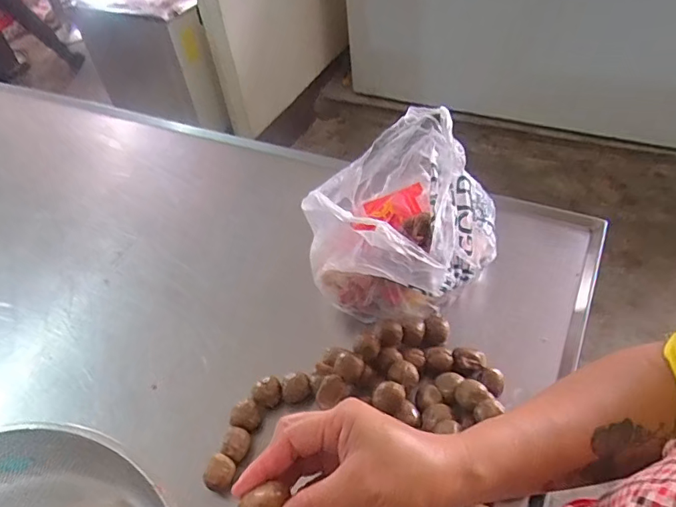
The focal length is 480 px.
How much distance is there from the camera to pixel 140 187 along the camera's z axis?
0.92m

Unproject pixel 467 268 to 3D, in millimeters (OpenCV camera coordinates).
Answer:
(158, 18, 586)

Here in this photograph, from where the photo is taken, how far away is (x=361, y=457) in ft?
0.89

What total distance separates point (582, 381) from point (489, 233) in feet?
1.04

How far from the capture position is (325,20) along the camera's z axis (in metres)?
2.39

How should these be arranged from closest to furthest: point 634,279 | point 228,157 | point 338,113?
1. point 228,157
2. point 634,279
3. point 338,113

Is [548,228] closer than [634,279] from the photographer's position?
Yes

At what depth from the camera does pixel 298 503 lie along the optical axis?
270 mm

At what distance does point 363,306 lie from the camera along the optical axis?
0.63 meters

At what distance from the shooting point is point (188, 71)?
196.1cm

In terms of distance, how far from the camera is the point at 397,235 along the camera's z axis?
0.47 m

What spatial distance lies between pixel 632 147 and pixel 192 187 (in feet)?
6.61

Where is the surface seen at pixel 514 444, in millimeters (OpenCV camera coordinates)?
(110, 119, 299)

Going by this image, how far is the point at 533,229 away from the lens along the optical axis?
0.73 meters

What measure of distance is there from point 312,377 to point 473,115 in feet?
6.85

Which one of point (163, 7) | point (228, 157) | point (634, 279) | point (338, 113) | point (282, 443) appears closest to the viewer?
point (282, 443)

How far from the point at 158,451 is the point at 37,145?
2.672ft

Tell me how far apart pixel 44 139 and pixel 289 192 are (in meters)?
0.63

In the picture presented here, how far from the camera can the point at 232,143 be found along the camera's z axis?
96.6 centimetres

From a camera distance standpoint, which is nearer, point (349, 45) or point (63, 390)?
point (63, 390)

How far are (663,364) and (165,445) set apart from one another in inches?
20.29

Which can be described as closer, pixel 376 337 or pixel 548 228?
pixel 376 337

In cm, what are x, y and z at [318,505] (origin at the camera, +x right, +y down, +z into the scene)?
(-1.1, 13.9, 26.5)
